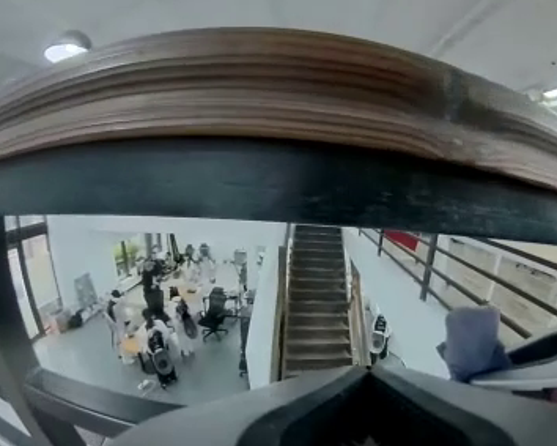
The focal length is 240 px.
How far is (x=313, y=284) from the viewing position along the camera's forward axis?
5.04 metres

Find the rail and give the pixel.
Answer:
[269,103]

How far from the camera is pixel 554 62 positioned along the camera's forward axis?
1.70m

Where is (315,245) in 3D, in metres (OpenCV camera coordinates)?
(0.890, 0.541, 5.882)

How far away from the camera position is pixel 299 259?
5597 mm

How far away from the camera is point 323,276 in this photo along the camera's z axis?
516.6 centimetres

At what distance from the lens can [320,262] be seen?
5.47m

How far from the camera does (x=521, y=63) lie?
2206mm

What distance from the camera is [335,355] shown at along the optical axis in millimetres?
3842

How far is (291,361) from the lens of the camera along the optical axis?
388.2 cm

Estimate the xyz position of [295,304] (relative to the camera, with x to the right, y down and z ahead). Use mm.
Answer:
(277, 1647, 4722)
